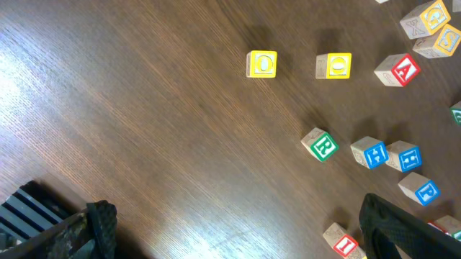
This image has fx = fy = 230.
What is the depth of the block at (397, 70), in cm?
28.6
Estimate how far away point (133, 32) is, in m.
0.28
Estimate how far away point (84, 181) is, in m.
0.31
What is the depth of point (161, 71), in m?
0.29
